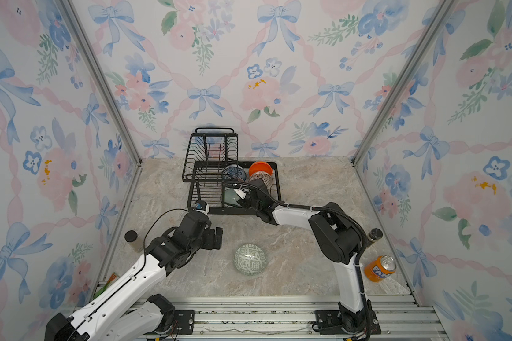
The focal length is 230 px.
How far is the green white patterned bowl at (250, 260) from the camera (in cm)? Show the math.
True span ≈ 11.7 cm
Edges: (239, 248), (261, 271)
Span in pixels = √((261 − 239)² + (271 − 248)²) = 32 px
Distance = focal length × true span ÷ span in pixels = 230 × 11.7 ÷ 32 = 84.1 cm
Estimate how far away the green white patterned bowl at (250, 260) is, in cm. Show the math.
True span ≈ 11.8 cm
Edges: (239, 271), (261, 248)
Span in pixels = √((261 − 239)² + (271 − 248)²) = 32 px
Distance = focal length × true span ÷ span in pixels = 230 × 11.8 ÷ 32 = 84.8 cm
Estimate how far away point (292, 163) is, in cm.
123.4
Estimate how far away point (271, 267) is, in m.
0.874
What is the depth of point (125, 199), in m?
1.126
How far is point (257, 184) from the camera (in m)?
0.795
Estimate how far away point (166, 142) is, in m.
1.184
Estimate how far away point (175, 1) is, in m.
0.743
